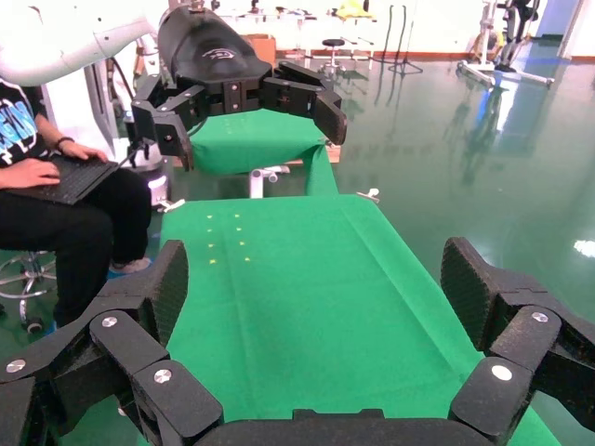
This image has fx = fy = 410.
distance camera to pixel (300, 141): 1.38 m
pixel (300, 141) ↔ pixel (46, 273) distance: 1.01 m
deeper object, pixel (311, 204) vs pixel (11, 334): pixel (11, 334)
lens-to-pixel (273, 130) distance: 1.42 m
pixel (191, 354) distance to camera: 0.63 m
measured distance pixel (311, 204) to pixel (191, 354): 0.51 m
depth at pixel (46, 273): 1.41 m
